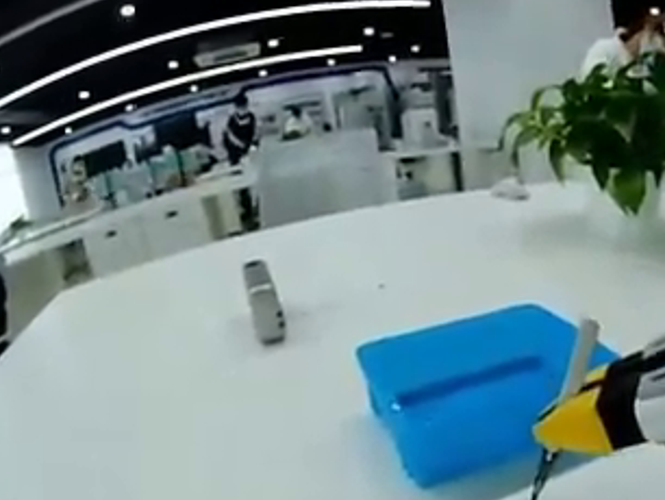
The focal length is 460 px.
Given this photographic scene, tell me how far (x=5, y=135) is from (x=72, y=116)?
96.4cm

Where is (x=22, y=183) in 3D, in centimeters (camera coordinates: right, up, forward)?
(-395.6, 109.8, 496.3)

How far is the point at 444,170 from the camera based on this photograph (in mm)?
3771

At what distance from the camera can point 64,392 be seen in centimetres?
49.2

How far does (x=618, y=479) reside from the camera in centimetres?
22.8

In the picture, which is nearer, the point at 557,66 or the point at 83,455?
the point at 83,455

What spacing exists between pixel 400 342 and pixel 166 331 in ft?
1.281

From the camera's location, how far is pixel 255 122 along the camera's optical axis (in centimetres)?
494.4

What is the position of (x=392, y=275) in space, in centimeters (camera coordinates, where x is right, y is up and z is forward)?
(8.6, -3.6, 65.9)

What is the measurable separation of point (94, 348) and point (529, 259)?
658 millimetres

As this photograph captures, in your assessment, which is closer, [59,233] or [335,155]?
[335,155]

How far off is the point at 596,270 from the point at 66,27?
4318 mm

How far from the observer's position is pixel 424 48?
17.026 ft

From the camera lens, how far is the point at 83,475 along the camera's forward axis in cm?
33.0

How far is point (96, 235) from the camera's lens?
2412mm

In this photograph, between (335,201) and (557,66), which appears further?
(557,66)

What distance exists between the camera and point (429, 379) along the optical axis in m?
0.362

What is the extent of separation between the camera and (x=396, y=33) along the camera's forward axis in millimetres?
5101

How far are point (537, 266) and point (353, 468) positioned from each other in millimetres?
443

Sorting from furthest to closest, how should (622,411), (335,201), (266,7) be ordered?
1. (266,7)
2. (335,201)
3. (622,411)

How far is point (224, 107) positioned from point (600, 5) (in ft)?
13.041

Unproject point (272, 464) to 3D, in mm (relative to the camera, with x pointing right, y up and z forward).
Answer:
(-47, -156, 312)

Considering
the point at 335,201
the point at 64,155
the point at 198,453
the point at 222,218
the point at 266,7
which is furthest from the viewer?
the point at 64,155
